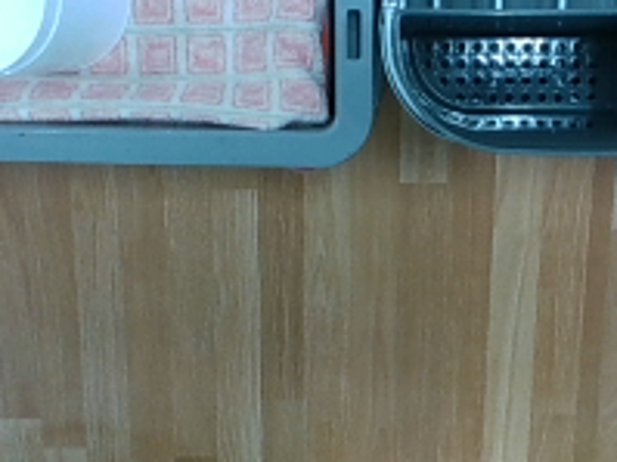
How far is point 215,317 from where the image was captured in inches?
22.24

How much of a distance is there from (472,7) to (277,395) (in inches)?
10.08

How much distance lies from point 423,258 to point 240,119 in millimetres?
172

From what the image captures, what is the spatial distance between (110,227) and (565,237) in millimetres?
262

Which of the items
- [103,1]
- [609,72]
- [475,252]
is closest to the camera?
[103,1]

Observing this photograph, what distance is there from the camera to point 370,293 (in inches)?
21.68

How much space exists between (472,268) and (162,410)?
20.9 cm

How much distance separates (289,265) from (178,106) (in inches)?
6.27

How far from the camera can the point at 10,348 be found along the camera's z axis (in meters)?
0.585

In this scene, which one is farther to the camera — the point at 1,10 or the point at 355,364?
the point at 355,364

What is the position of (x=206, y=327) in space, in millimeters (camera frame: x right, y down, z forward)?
(-61, 57, 567)

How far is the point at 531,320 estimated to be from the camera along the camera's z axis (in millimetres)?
546

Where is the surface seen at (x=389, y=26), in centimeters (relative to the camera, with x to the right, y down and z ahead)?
(3.4, -8.5, 39.5)

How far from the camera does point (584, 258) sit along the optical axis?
532mm

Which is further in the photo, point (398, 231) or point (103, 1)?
point (398, 231)

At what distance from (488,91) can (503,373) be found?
0.180m

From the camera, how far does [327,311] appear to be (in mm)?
557

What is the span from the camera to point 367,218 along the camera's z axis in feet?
1.769

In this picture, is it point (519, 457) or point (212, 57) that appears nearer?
point (212, 57)

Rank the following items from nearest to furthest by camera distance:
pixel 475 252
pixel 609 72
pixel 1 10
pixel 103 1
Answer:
1. pixel 1 10
2. pixel 103 1
3. pixel 609 72
4. pixel 475 252

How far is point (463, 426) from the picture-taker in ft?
1.865

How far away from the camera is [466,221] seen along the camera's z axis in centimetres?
53.4

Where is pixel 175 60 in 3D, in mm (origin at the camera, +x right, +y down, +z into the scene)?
(-60, -77, 433)
